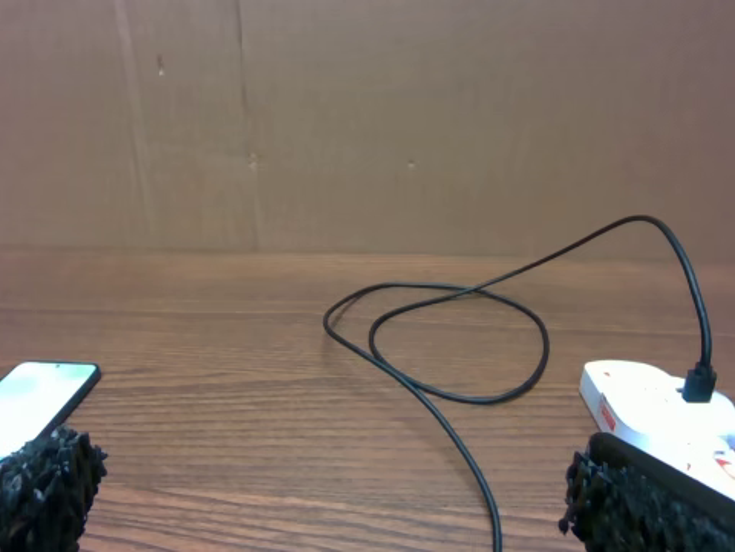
**the camera and the white socket strip @ 660,407 more than 10 centimetres apart?
[A] Yes [B] No**
A

**At what distance from the camera does the spot at pixel 323,220 appear?
[A] 157 centimetres [B] 39 centimetres [C] 62 centimetres [D] 99 centimetres**
C

**So is the spot at pixel 628,187 further from the camera than 83 centimetres, would you say?
[A] No [B] Yes**
A

